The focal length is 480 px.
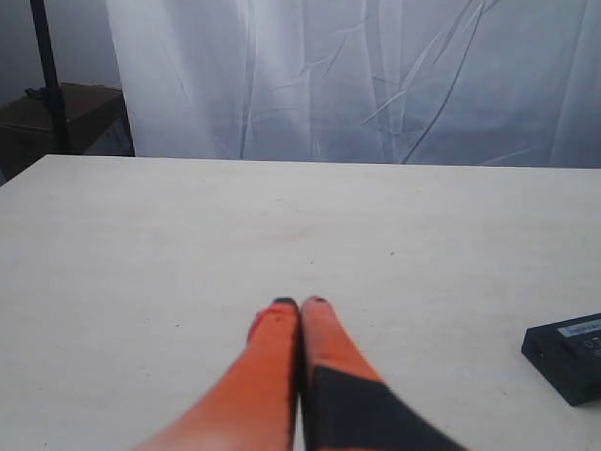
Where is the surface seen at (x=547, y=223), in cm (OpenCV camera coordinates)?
(27.9, -0.3, 54.8)

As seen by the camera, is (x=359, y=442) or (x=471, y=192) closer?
(x=359, y=442)

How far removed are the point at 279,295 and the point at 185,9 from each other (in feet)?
1.622

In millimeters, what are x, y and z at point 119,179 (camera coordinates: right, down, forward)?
(-241, -61, 634)

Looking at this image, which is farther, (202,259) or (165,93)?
(165,93)

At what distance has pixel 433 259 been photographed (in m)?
0.485

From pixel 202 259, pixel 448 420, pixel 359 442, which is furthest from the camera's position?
pixel 202 259

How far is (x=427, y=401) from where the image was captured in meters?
0.338

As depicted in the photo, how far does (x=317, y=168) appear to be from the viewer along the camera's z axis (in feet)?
2.204

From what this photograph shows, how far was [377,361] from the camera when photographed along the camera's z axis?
36.9 cm

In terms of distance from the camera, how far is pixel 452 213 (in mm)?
565

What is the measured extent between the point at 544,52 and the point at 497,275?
43.7cm

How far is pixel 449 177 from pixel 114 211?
43.3 centimetres

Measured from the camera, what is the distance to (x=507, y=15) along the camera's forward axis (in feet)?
2.280

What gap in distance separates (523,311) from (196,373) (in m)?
0.278

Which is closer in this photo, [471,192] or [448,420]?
[448,420]

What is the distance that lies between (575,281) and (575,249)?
0.200 ft

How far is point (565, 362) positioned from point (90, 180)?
0.566 meters

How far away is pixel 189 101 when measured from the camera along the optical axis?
0.772 meters

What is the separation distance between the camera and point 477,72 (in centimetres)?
73.7

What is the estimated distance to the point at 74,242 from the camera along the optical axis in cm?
50.3

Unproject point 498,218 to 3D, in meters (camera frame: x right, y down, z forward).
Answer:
(0.229, -0.008, 0.557)

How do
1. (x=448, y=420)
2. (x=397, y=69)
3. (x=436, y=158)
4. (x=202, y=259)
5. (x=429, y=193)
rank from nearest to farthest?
(x=448, y=420) → (x=202, y=259) → (x=429, y=193) → (x=397, y=69) → (x=436, y=158)
